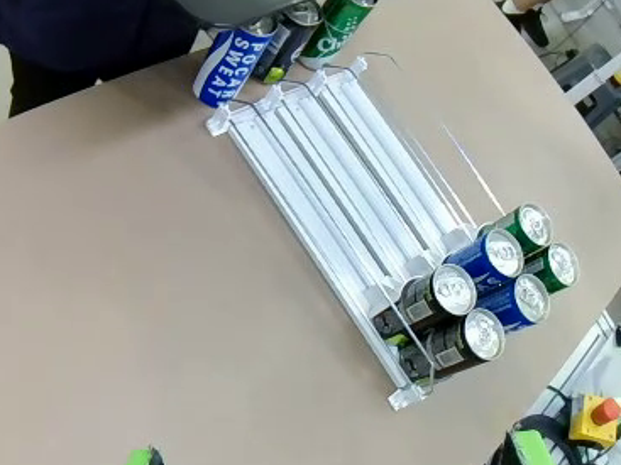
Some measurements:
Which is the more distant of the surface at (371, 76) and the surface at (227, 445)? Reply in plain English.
For the surface at (371, 76) versus the surface at (227, 445), the deeper object is the surface at (371, 76).
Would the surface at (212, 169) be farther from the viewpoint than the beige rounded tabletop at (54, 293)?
Yes.
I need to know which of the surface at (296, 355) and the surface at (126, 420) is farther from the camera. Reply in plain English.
Depth comparison of the surface at (296, 355) and the surface at (126, 420): the farther is the surface at (296, 355).
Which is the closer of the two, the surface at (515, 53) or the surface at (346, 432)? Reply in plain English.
In the depth comparison of the surface at (515, 53) and the surface at (346, 432), the closer one is the surface at (346, 432).
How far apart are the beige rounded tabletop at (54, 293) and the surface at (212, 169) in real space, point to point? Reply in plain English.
Measured in 3D, the distance from the beige rounded tabletop at (54, 293) to the surface at (212, 169) is 21.7 cm.
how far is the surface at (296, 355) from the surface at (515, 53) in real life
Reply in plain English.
The direct distance between the surface at (515, 53) and the surface at (296, 355) works out to 73.8 cm.
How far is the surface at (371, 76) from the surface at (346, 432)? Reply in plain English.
The vector from the surface at (371, 76) to the surface at (346, 432) has a length of 47.8 cm.
